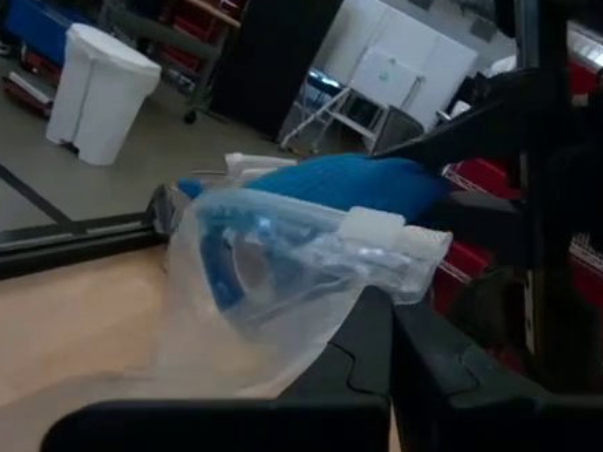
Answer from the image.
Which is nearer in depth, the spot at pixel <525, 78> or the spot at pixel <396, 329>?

spot at pixel <396, 329>

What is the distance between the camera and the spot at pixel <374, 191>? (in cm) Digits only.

15.9

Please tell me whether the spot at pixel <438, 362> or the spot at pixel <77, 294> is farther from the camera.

spot at pixel <77, 294>

